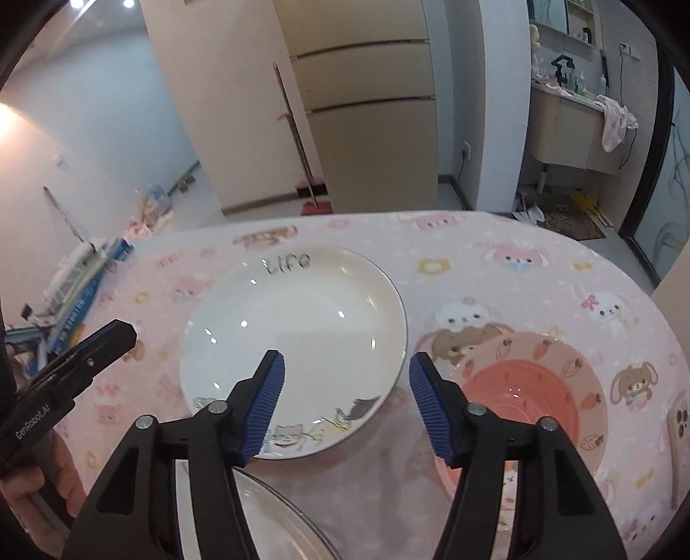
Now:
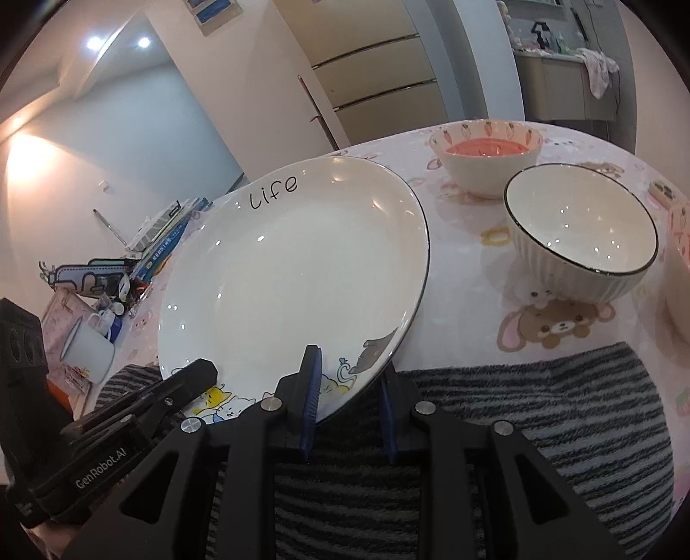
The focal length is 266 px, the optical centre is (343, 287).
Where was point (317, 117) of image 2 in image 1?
[286, 116]
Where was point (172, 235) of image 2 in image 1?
[85, 295]
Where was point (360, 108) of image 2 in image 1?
[337, 117]
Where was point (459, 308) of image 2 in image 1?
out of view
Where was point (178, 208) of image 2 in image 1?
[92, 253]
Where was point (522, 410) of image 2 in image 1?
out of view
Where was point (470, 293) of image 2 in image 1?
out of view
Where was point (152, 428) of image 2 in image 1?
on the gripper
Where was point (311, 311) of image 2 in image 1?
out of view
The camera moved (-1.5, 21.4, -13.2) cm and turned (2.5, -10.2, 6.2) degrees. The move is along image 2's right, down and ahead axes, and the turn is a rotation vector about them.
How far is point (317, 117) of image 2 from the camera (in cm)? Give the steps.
In image 1: (286, 116)
Lens distortion: too large to triangulate
Estimated depth ≈ 129.6 cm
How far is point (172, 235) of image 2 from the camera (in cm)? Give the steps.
In image 1: (85, 295)
Lens distortion: too large to triangulate
Estimated depth ≈ 55.0 cm
